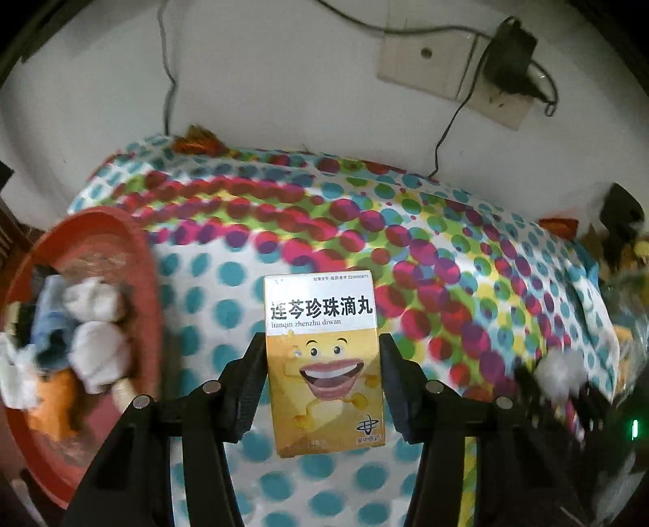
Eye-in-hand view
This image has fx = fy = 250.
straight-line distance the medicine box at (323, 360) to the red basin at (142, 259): 0.164 m
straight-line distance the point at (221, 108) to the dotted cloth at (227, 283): 0.232 m
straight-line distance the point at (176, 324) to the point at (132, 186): 0.201 m
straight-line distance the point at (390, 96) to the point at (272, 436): 0.326 m
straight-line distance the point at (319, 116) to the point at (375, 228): 0.149 m
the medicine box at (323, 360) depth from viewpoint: 0.104 m
